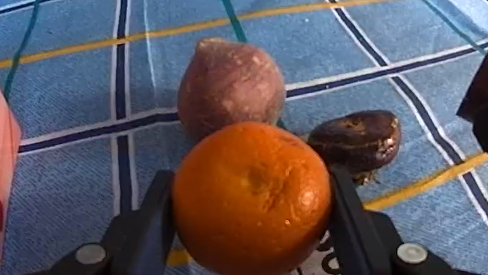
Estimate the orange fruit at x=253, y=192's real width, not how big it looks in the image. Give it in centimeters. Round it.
4
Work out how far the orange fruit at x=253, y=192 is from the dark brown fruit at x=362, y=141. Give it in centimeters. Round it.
7
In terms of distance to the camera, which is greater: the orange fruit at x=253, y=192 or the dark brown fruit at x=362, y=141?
dark brown fruit
